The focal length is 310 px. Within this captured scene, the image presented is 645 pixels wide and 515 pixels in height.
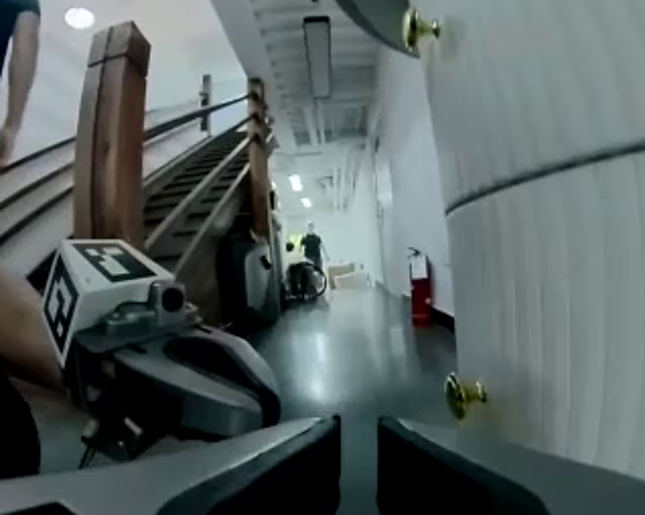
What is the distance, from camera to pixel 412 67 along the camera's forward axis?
1.802m

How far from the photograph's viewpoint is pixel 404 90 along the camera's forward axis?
2.077 meters

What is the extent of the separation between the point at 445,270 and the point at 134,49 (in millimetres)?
1681

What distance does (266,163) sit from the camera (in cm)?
309.2

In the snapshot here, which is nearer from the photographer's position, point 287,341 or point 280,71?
point 287,341

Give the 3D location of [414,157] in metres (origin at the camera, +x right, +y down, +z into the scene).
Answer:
(0.632, -0.709, 2.033)

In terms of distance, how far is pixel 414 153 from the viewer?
1.997 metres

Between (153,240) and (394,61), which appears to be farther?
(394,61)

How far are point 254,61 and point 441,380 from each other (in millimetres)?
3074

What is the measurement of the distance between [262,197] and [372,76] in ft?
6.520

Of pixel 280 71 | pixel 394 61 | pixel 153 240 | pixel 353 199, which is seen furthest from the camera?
pixel 353 199

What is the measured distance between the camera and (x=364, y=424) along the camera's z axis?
0.784 metres

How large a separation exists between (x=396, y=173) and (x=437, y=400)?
7.313 ft

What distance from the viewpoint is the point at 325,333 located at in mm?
1952

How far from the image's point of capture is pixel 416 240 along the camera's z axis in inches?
85.32

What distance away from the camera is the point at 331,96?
344.9cm

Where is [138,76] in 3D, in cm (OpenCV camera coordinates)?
(-60.5, -58.8, 86.6)

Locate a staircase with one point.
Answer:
(147,165)
